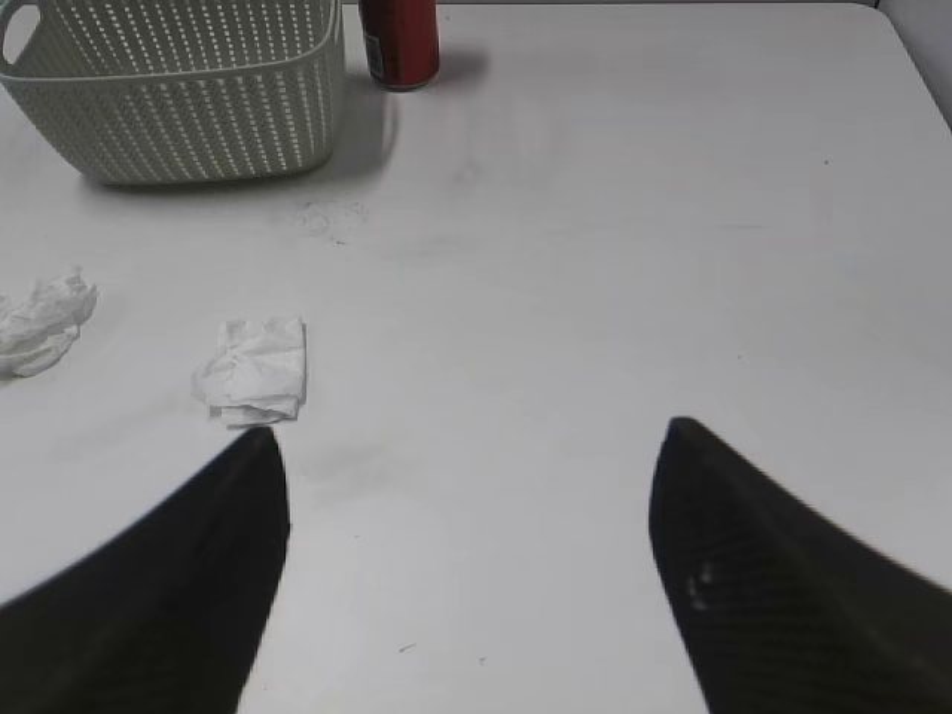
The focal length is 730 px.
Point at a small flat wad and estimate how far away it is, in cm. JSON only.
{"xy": [255, 369], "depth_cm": 38.4}
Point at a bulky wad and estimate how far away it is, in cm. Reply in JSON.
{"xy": [42, 320], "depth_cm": 40.3}
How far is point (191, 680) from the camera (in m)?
0.082
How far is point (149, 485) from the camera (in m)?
0.350
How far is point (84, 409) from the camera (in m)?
0.382
